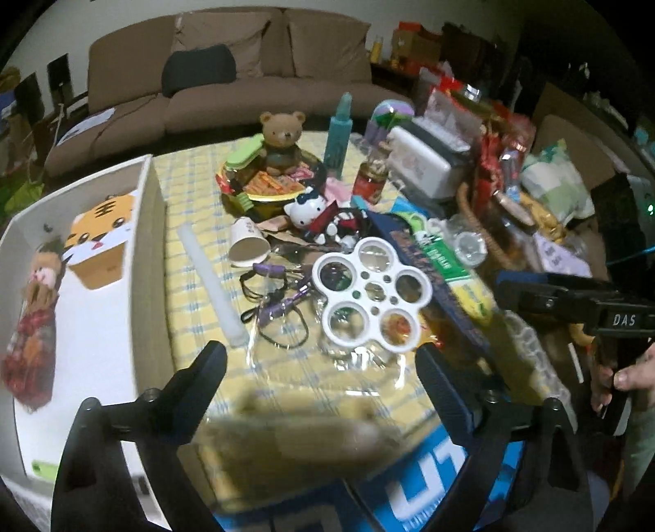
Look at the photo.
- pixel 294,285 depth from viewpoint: 28.3 cm
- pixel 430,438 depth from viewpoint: 21.8 cm
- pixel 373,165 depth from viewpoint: 34.8 cm
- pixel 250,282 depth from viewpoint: 28.1 cm
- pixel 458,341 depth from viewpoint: 25.5 cm
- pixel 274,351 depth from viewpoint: 24.1 cm
